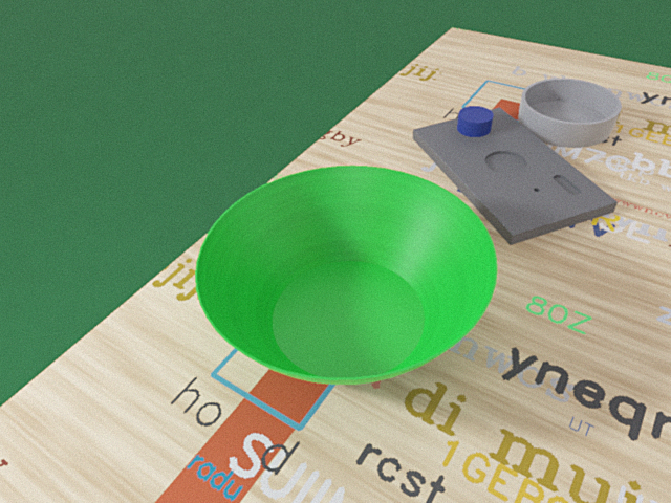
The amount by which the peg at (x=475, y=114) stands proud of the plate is 1.6 cm.
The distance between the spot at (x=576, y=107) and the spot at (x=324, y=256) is 33.8 cm.
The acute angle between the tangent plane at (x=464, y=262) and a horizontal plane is 59 deg.
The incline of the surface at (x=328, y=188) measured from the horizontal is 61 deg.
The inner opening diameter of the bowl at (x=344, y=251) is 18.0 cm.
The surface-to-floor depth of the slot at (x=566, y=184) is 0.3 cm.
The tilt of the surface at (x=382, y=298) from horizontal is 0 deg.
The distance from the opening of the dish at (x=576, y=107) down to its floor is 2.3 cm.
